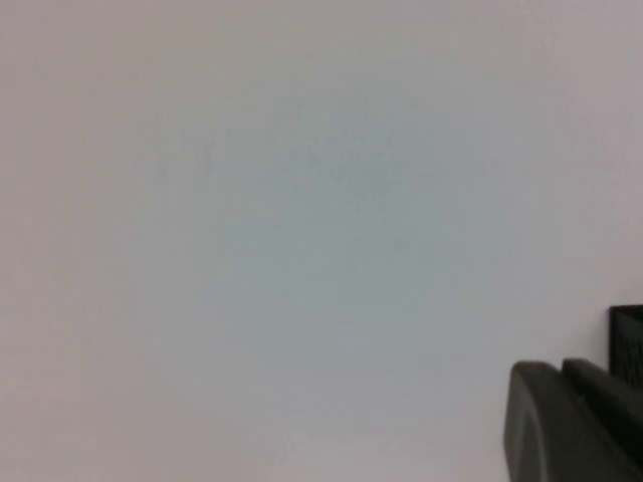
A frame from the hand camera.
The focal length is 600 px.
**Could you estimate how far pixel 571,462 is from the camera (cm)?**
7.6 cm.

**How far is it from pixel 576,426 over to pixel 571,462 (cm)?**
1.0 cm.

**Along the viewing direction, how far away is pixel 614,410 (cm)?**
9.1 cm.

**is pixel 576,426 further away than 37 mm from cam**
Yes.

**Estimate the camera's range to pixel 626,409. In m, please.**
0.090 m.

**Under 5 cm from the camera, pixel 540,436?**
No.

